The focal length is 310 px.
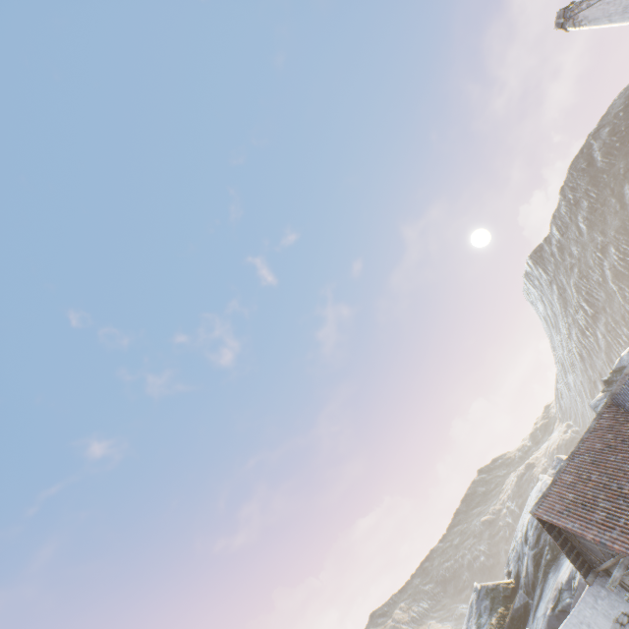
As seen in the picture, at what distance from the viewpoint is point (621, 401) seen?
53.3 ft

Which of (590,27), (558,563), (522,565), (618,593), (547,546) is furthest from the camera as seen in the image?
(522,565)

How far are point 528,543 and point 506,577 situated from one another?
7.69m

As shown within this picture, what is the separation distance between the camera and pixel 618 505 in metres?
12.8

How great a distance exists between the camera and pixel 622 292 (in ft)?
253

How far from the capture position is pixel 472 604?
95.7 feet

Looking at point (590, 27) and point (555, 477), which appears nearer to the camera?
point (590, 27)

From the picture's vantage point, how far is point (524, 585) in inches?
1045

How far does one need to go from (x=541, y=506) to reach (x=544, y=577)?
16916 mm

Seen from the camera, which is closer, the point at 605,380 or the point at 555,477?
the point at 555,477

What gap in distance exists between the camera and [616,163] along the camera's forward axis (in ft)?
260

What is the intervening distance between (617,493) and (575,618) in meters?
6.89

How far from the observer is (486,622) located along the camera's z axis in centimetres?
2569

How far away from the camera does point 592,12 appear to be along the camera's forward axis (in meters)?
9.99

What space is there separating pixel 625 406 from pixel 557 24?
17.3 m

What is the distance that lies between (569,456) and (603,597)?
6.12 meters

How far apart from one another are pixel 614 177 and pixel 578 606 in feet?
338

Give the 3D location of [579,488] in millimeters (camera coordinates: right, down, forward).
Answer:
(12126, 7987, 14398)

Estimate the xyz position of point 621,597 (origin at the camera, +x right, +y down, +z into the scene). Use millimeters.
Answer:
(14137, 13006, 14477)

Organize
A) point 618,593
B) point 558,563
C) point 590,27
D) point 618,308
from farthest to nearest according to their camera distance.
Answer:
point 618,308 → point 558,563 → point 618,593 → point 590,27

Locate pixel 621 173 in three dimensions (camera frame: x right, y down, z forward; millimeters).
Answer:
(75989, -34894, 77812)

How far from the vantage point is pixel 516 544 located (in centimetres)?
3042

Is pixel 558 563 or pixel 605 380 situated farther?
pixel 605 380
